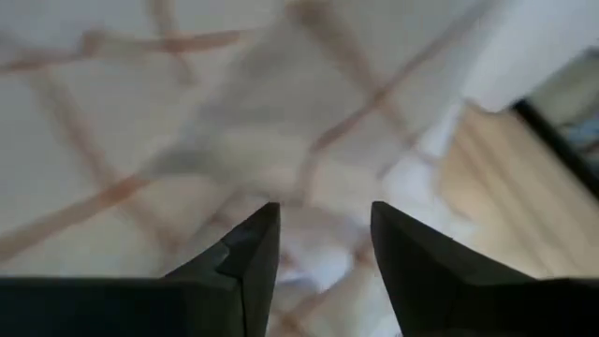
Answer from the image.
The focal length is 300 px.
**Give me the depth of pixel [453, 243]. Use m.**
0.074 metres

**Looking at this photo, what's the depth of pixel [69, 271]? Use m.**
0.115 metres

**I'm trying to figure out if pixel [291, 157] or pixel [175, 225] is closer to the camera. Which?**
pixel [175, 225]

**Which is further into the scene, pixel [496, 216] or pixel [26, 81]?**
pixel [496, 216]

**camera to pixel [578, 227] distance pls
Use m.**
0.303 metres

